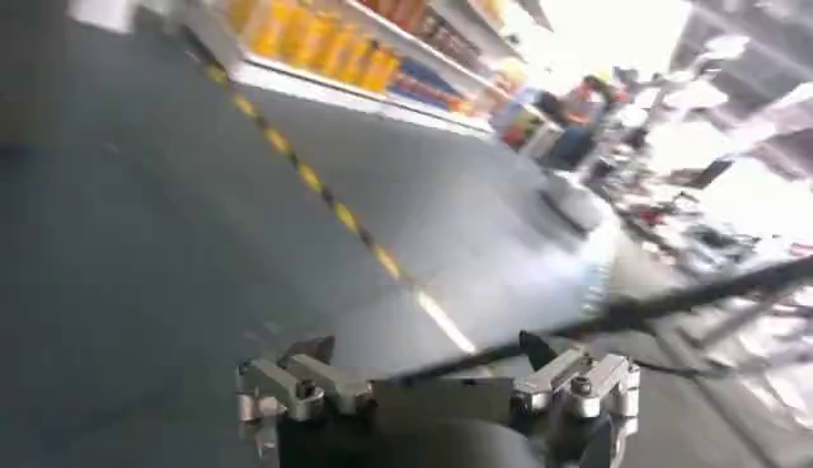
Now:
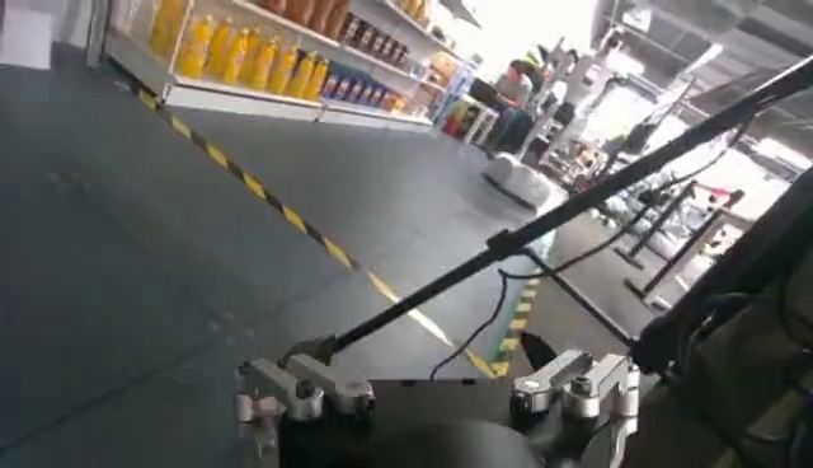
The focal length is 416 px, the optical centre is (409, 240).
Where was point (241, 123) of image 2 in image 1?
[304, 108]
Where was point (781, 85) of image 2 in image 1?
out of view
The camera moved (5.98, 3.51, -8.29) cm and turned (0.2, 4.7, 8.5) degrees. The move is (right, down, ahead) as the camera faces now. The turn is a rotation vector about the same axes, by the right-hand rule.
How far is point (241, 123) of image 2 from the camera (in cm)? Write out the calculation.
In image 1: (304, 108)
Lens distortion: small
Without the rotation = (304, 108) rotated by (-0.2, -4.7, -8.5) degrees = (248, 126)
Parallax in x = 248 - 241 = 7 px, too small to triangulate
Depth ≈ 160.6 cm
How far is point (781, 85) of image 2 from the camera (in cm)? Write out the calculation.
In image 1: out of view, so can't triangulate
Depth ≈ 34.7 cm
